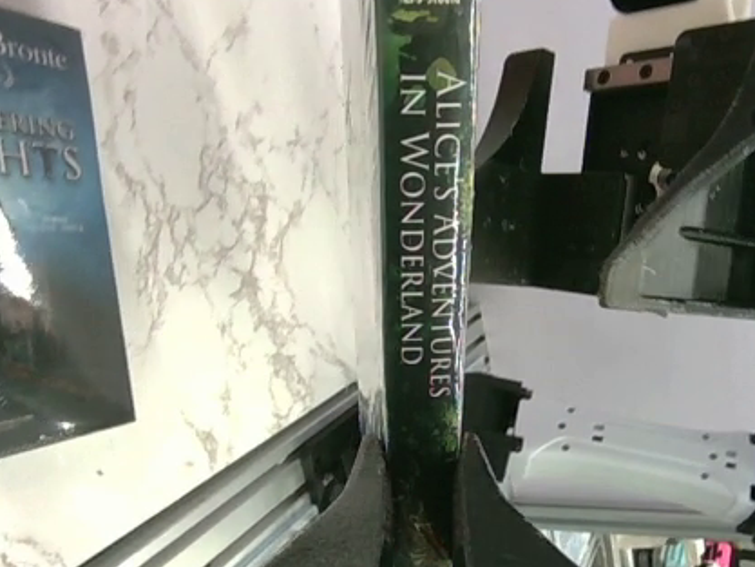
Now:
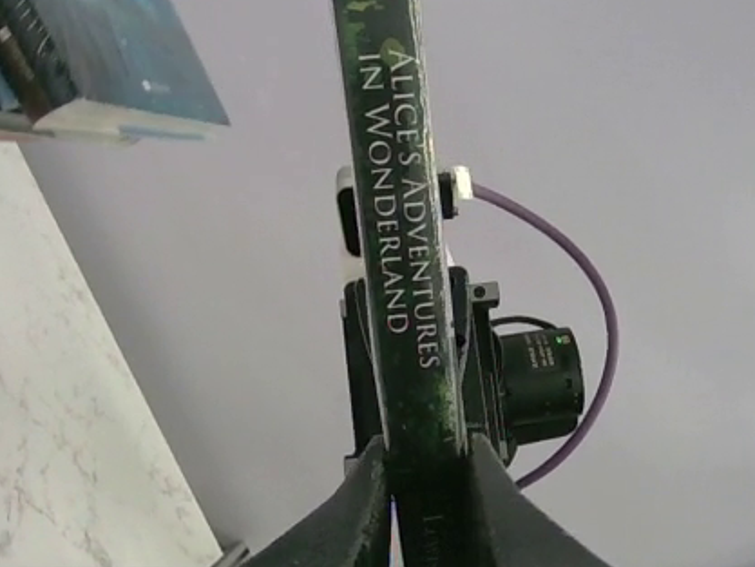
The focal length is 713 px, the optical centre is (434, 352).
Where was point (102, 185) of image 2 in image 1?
out of view
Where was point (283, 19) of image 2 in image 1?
out of view
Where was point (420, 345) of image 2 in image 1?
moved
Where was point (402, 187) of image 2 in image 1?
moved
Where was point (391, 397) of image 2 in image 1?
moved
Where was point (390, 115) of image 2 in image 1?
moved
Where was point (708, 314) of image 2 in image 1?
out of view
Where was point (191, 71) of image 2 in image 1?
out of view
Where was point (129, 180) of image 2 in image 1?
out of view
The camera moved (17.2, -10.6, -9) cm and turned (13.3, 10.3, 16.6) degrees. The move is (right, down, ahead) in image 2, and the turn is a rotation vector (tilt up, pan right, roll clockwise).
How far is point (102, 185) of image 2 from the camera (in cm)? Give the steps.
In image 1: out of view, so can't triangulate
Estimated depth ~ 91.2 cm
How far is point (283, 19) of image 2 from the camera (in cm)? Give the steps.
In image 1: out of view, so can't triangulate
Estimated depth ~ 84.1 cm
